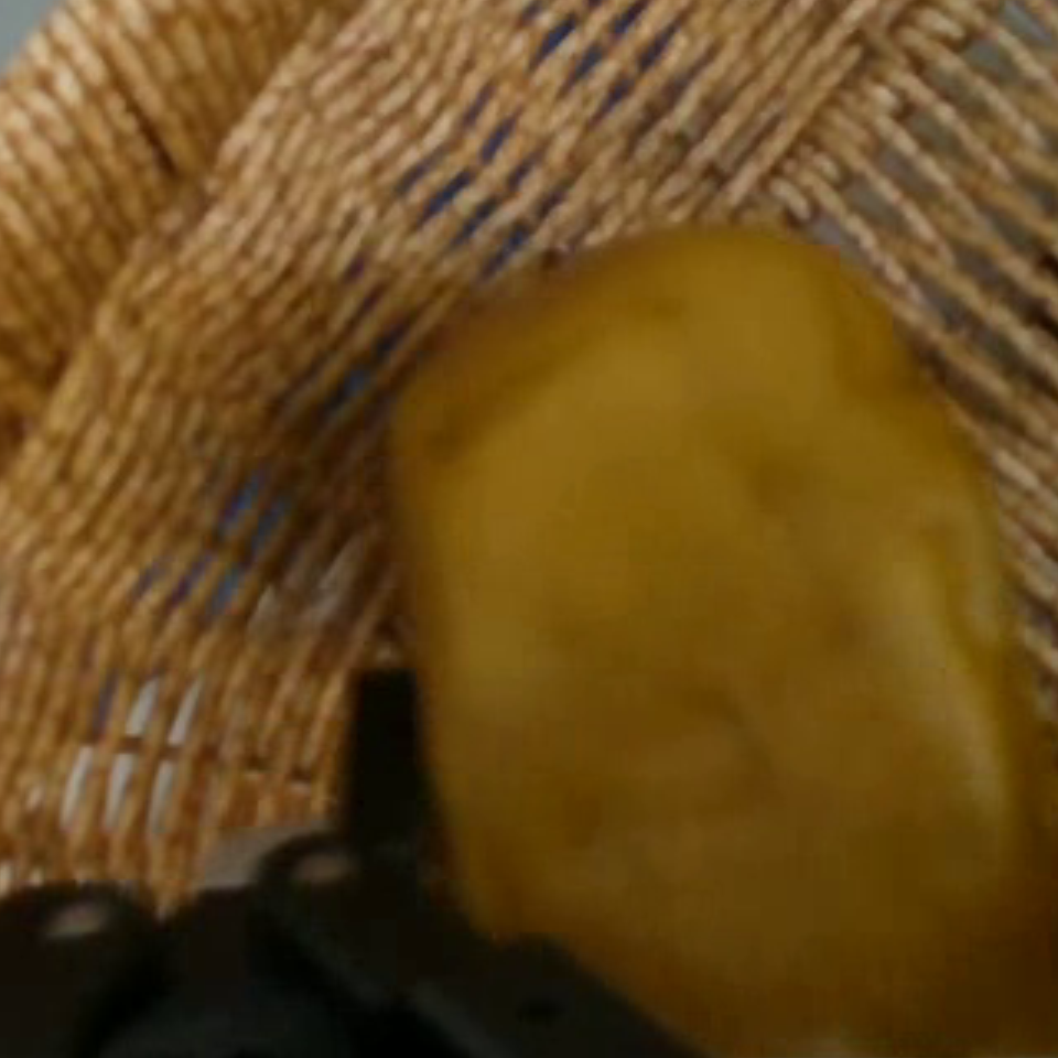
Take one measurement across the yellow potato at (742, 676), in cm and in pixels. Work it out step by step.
Physical span ≈ 4.9 cm
Edges: (425, 753), (1013, 612)
Span in the image = √((1013 − 425)² + (753 − 612)²) = 605 px
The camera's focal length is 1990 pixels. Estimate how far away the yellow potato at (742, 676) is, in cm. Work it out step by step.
Distance from the camera = focal length × physical span / span in the image = 1990 × 4.9 / 605 = 16.1 cm
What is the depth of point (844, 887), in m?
0.158
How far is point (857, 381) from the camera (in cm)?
16.8
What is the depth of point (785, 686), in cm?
16.2
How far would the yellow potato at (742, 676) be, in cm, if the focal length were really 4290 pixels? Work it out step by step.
Distance from the camera = focal length × physical span / span in the image = 4290 × 4.9 / 605 = 34.7 cm
